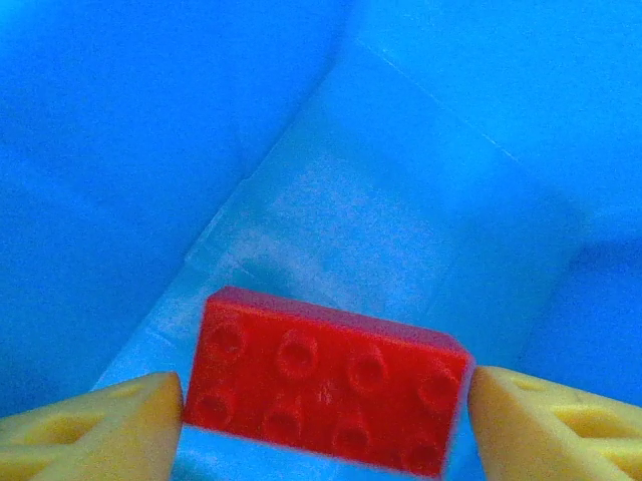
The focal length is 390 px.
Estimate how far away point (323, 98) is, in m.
0.153
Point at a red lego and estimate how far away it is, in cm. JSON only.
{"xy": [291, 373], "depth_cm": 8.3}
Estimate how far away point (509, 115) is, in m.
0.147
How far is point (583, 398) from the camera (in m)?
0.073
